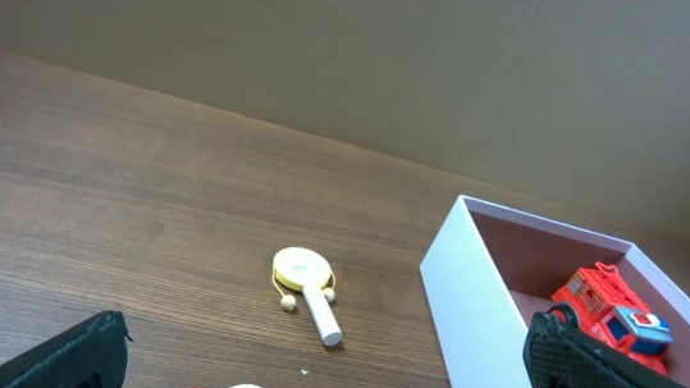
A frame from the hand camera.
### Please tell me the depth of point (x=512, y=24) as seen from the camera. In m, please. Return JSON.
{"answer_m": 0.54}

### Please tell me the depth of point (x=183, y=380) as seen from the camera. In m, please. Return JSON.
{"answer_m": 0.25}

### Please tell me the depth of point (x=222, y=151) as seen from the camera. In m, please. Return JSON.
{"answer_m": 0.49}

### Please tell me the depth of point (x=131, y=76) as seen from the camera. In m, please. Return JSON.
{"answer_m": 0.55}

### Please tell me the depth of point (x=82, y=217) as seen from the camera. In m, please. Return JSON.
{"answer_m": 0.33}

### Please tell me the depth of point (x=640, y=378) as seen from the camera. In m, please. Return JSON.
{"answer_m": 0.07}

